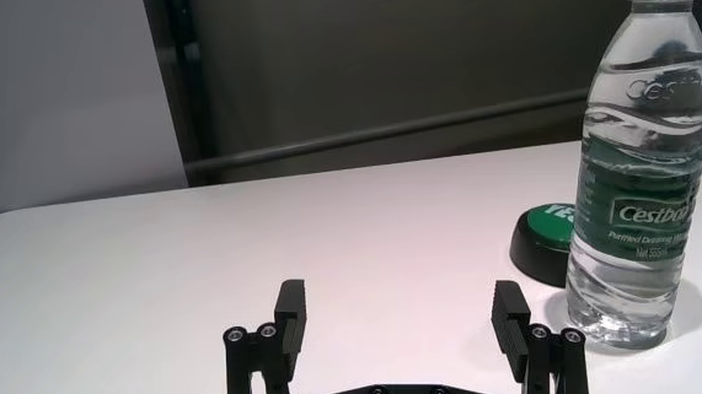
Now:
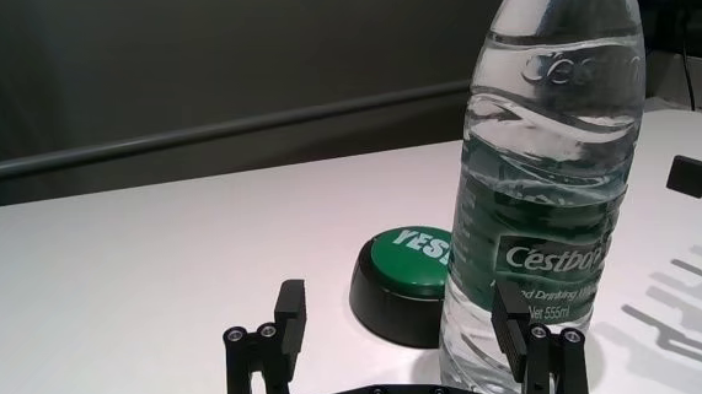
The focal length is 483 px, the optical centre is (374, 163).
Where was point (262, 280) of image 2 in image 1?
[443, 238]
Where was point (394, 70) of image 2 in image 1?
[547, 72]
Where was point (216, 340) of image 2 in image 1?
[416, 271]
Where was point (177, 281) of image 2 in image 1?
[383, 235]
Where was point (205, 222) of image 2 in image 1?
[397, 198]
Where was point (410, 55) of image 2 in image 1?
[563, 57]
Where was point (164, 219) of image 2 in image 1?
[367, 195]
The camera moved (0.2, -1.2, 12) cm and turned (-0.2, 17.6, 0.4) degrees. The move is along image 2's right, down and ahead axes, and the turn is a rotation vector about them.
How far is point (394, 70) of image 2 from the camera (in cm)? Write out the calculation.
In image 1: (547, 72)
Lens distortion: small
Corrected for the turn = (547, 72) rotated by (0.2, -17.6, -0.4) degrees = (391, 75)
Parallax in y = 75 − 70 = 5 px, too small to triangulate
Depth ≈ 107.0 cm
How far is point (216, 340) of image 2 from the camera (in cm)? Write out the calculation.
In image 1: (416, 271)
Lens distortion: small
Corrected for the turn = (416, 271) rotated by (0.2, -17.6, -0.4) degrees = (267, 272)
Parallax in y = 272 − 340 = -68 px
Pixels from centre = 272 − 163 = 109 px
Depth = (focal length × move down − pixels from centre × move ahead) ÷ parallax = (483 × (-1.2) − 109 × 12) ÷ (-68) = (-579.6 − 1308) ÷ (-68) = -1887.6 ÷ (-68) = 27.8 cm
